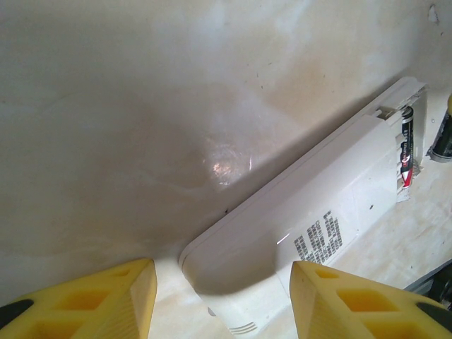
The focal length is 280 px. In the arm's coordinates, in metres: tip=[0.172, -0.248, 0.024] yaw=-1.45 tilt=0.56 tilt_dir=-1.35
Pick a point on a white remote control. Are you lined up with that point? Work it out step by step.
White remote control: at (282, 234)
Where the gripper would land: (223, 273)
Error right in the picture ≈ 0.020 m
Error up in the picture ≈ 0.013 m
Picture right, in the arm's axes = (cos(yaw), sin(yaw)) = (cos(-1.45), sin(-1.45)) = (0.121, -0.993)
Picture up, in the arm's axes = (-sin(yaw), cos(yaw)) = (0.993, 0.121)
Move = error right × picture right + error up × picture up = 0.020 × (0.121, -0.993) + 0.013 × (0.993, 0.121) = (0.015, -0.018) m
Target = tip + move = (0.172, -0.248) + (0.015, -0.018) = (0.187, -0.266) m
Length of the move = √(0.015² + (-0.018)²) = 0.023 m
Lined up (within 0.02 m)? 0.023 ≥ 0.02, so no
